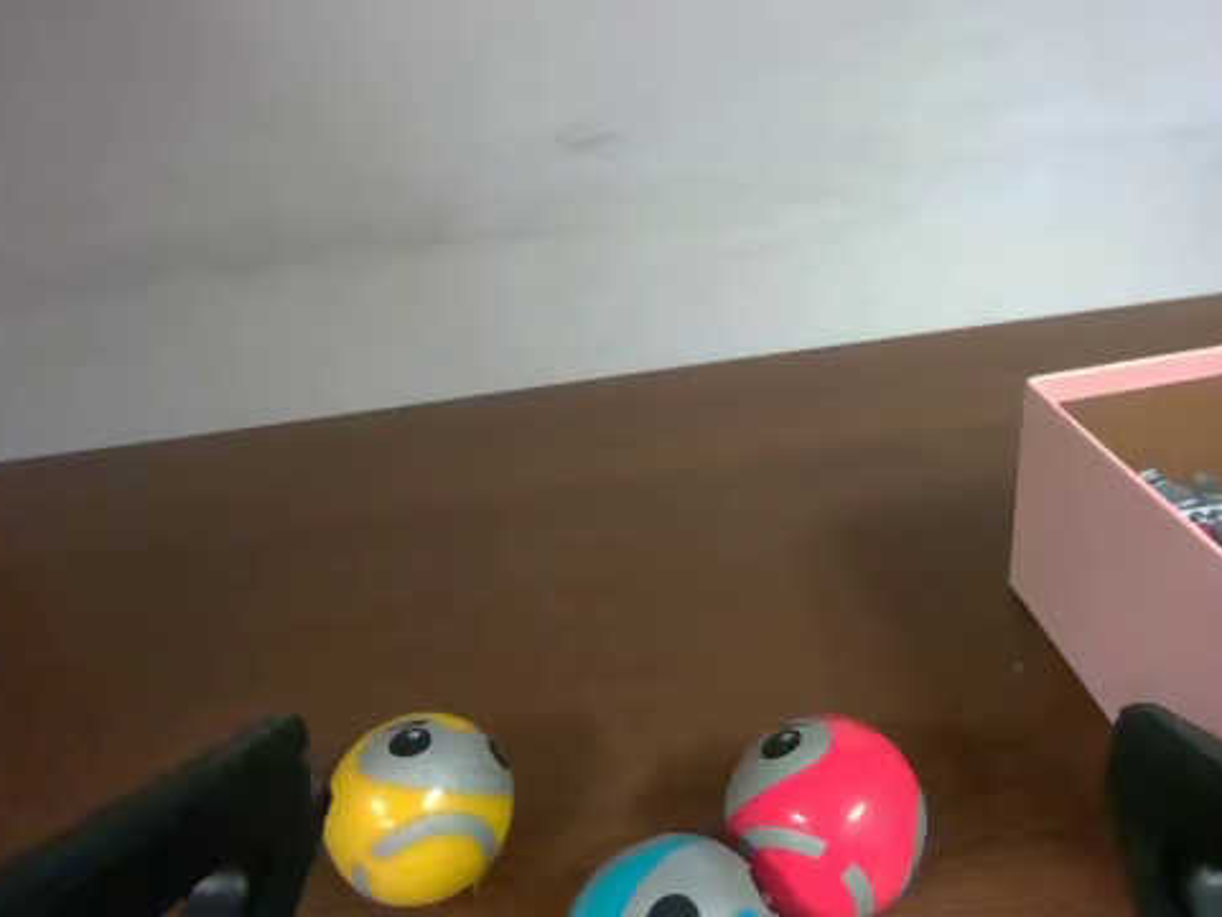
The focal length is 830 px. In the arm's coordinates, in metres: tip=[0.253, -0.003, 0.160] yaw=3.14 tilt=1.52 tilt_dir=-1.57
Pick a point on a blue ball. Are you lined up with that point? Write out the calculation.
Blue ball: pixel (675, 877)
Going straight down, the gripper lands: below the picture
Offset right in the picture ≈ -0.023 m
Offset up in the picture ≈ 0.061 m
Picture right, in the arm's axes = (cos(yaw), sin(yaw)) = (cos(3.14), sin(3.14)) = (-1.000, 0.002)
Picture up, in the arm's axes = (-sin(yaw), cos(yaw)) = (-0.002, -1.000)
Move = offset right * picture right + offset up * picture up = -0.023 * (-1.000, 0.002) + 0.061 * (-0.002, -1.000) = (0.023, -0.061) m
Target = tip + move = (0.253, -0.003) + (0.023, -0.061) = (0.276, -0.064) m
Length of the move = sqrt(0.023^2 + (-0.061)^2) = 0.065 m
Lined up (within 0.02 m)? 0.065 >= 0.02, so no
